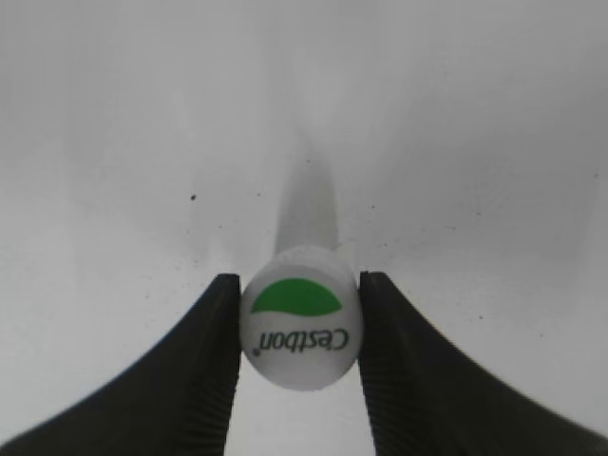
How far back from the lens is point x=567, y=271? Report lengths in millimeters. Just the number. 143
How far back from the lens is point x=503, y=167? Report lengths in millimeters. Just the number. 136
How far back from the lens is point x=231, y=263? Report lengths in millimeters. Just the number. 144
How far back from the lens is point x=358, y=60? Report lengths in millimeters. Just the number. 129
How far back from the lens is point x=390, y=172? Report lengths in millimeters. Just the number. 136
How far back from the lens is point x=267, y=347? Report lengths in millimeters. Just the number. 105
